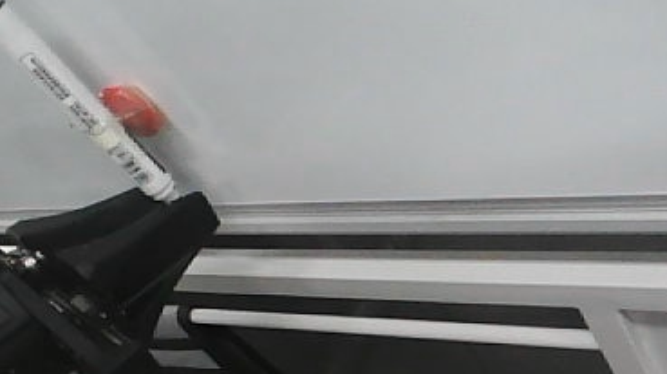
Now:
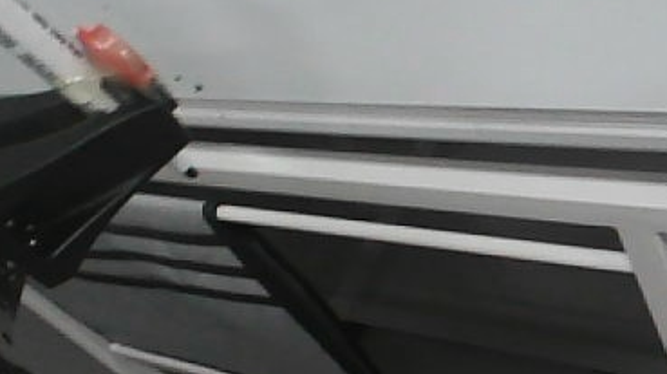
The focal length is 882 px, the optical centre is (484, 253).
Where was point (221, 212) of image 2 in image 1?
[195, 315]
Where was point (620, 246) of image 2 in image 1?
[585, 325]
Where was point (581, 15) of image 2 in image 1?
[526, 113]
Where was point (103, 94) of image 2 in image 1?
moved
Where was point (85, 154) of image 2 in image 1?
moved
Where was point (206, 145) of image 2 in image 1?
hidden
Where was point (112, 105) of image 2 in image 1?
moved
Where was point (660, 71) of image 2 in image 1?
[605, 160]
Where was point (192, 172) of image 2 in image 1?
hidden
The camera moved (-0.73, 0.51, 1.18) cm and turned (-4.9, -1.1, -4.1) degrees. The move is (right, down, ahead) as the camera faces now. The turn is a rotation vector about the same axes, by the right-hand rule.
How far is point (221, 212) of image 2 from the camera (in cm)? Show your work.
Same point in image 1: (195, 315)
Lens distortion: small
With the camera's turn undone = (195, 315) rotated by (4.9, 1.1, 4.1) degrees = (213, 219)
Shift in x = 213 − 221 = -8 px, too small to triangulate
Depth ≈ 59.4 cm
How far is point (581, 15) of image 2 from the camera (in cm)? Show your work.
Same point in image 1: (526, 113)
Lens distortion: small
With the camera's turn undone = (526, 113) rotated by (4.9, 1.1, 4.1) degrees = (557, 38)
Shift in x = 557 − 581 = -24 px
Pixels from centre = 557 − 484 = 73 px
Depth = (focal length × move right − pixels from centre × move ahead) ÷ shift = (882 × (-0.73) − 73 × 1.18) ÷ (-24) = (-643.86 − 86.14) ÷ (-24) = -730 ÷ (-24) = 30.4 cm
